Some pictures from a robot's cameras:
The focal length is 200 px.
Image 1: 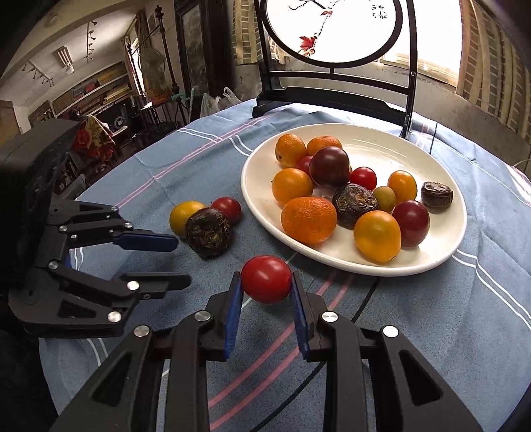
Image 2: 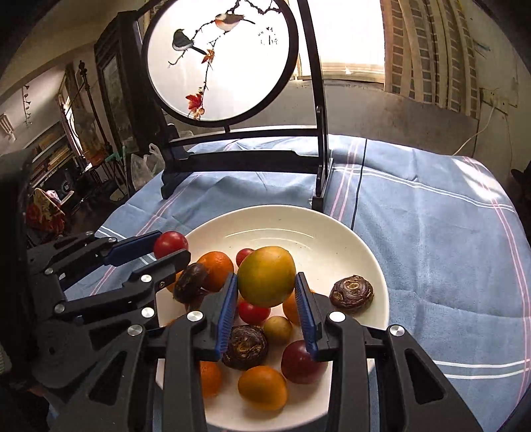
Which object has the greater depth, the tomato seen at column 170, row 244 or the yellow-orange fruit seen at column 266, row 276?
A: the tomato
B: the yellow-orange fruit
A
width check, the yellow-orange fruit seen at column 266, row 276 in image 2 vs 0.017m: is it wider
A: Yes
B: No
A
